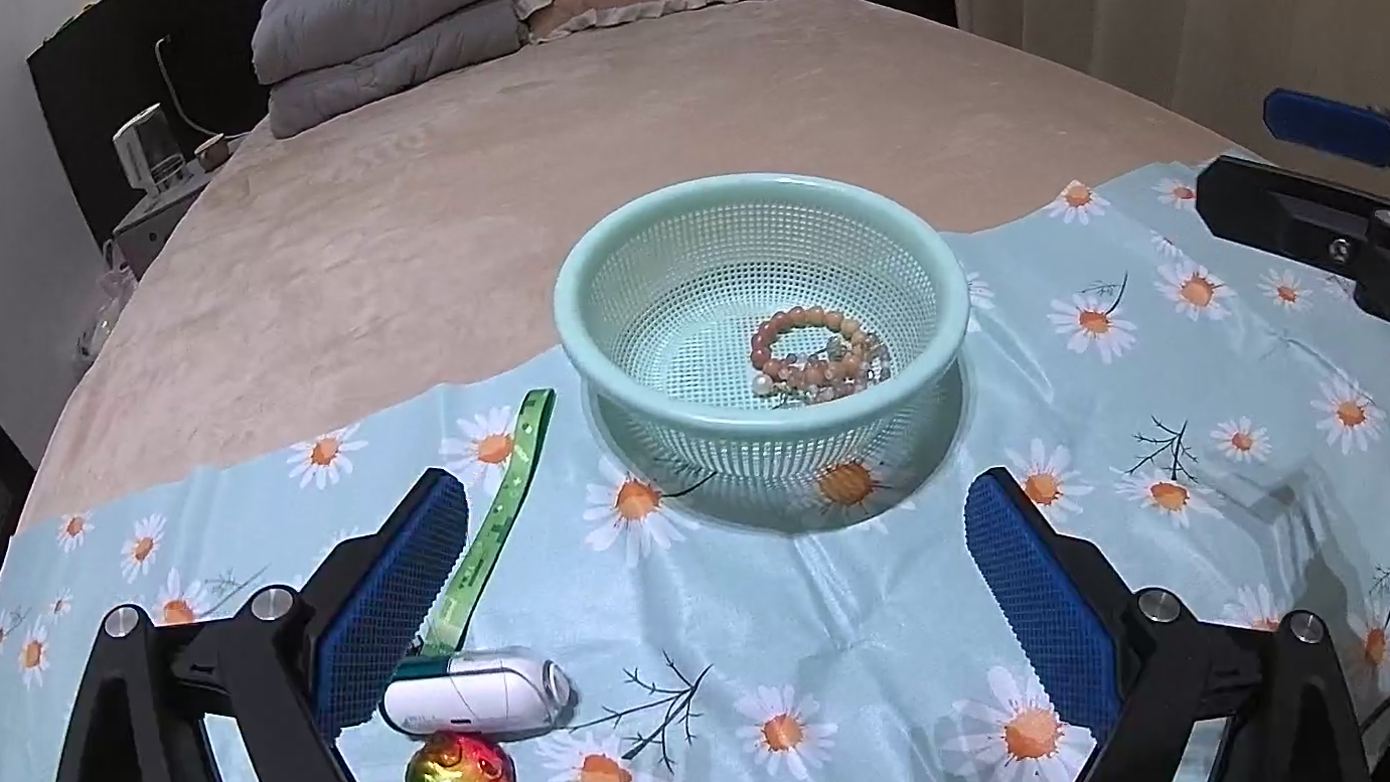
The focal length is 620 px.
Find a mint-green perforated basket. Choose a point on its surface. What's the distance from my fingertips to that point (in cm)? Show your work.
Where the fingertips would meet: pixel (711, 461), depth ≈ 13.1 cm
Mint-green perforated basket: pixel (661, 301), depth ≈ 39.7 cm
Ahead = object depth − fingertip depth = 39.7 − 13.1 = 26.6 cm
Right of the fingertips ≈ -3.3 cm
Down from the fingertips ≈ -3.4 cm
Straight-line distance = √(ahead² + right² + down²) = √(26.6² + (-3.3)² + (-3.4)²) = 27.0 cm
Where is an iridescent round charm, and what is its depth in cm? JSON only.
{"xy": [460, 778], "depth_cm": 17.3}
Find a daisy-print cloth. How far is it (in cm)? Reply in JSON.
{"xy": [812, 742], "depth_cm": 19.0}
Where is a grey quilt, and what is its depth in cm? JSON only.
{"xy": [476, 32], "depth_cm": 117.5}
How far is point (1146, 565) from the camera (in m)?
0.220
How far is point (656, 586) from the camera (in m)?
0.254
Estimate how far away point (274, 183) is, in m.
0.815
